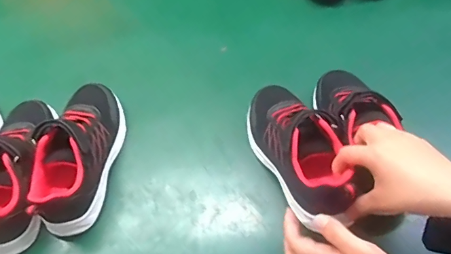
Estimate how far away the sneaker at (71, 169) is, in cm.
53.5
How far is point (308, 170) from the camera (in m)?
0.46
